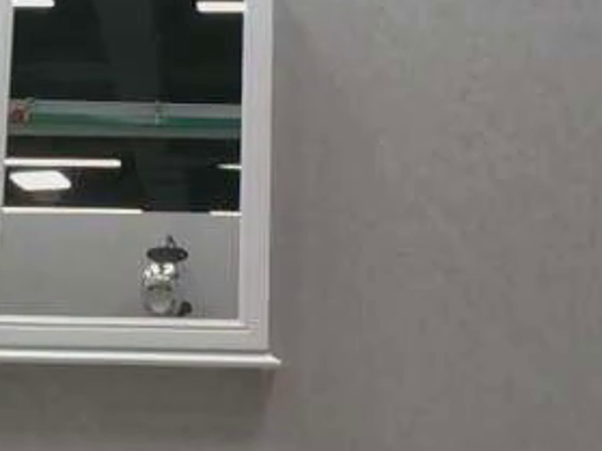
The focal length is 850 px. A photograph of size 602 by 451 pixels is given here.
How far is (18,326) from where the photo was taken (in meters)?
1.231

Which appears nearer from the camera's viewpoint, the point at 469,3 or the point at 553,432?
the point at 553,432

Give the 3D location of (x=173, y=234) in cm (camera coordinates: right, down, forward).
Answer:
(-19.8, 1.5, 130.4)

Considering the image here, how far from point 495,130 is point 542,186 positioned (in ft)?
0.395

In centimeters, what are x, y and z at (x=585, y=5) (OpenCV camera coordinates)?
(47.4, -36.5, 148.0)

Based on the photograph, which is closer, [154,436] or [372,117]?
[154,436]

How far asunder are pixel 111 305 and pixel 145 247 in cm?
10.4

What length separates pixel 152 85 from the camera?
1342 millimetres

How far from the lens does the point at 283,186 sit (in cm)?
139.6

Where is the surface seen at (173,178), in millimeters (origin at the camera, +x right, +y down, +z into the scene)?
(-199, -72, 1319)

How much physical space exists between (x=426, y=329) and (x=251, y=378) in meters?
0.292

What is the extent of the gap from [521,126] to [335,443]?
60.3 cm

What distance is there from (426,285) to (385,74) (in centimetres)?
35.8

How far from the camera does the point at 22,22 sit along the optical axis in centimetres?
134.2

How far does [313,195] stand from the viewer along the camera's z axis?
1.396 metres

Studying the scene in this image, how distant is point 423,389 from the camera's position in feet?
4.415

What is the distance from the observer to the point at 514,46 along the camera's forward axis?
4.790 feet

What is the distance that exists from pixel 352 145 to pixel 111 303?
470mm

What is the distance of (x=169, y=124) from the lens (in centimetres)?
133.4

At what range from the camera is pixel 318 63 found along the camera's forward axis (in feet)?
4.715

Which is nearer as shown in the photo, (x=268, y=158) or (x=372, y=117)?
(x=268, y=158)
